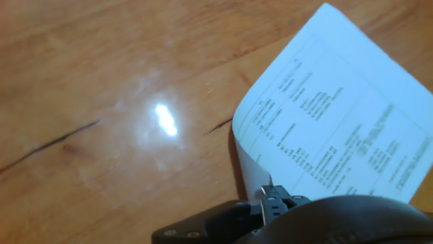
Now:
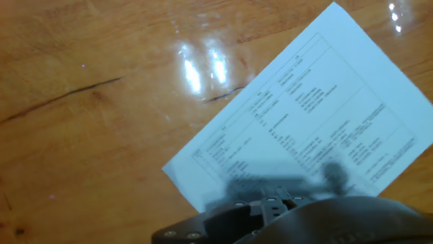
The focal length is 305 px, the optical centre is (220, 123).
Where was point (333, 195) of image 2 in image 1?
hidden
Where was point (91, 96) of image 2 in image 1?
[62, 152]
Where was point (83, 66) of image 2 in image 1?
[45, 113]
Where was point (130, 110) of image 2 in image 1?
[118, 159]
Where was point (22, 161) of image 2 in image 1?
out of view
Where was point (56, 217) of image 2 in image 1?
out of view
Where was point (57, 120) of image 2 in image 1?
[17, 192]
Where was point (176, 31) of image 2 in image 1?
[162, 54]
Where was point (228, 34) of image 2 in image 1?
[222, 51]
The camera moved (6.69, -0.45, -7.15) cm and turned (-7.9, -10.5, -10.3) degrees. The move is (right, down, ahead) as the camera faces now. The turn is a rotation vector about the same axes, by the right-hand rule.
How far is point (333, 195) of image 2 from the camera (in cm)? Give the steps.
In image 1: hidden, so can't triangulate
Estimated depth ≈ 38.3 cm
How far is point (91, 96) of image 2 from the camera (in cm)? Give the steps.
In image 1: (62, 152)
Lens distortion: small
Without the rotation = (62, 152) rotated by (7.9, 10.5, 10.3) degrees = (128, 87)
Disparity in x = 128 - 91 = 37 px
Pixels from centre = 128 - 220 = -92 px
Depth = (focal length × move right - pixels from centre × move ahead) / disparity = (305 × 6.69 - (-92) × (-7.15)) / 37 = (2040.45 - 657.8) / 37 = 1382.65 / 37 = 37.4 cm
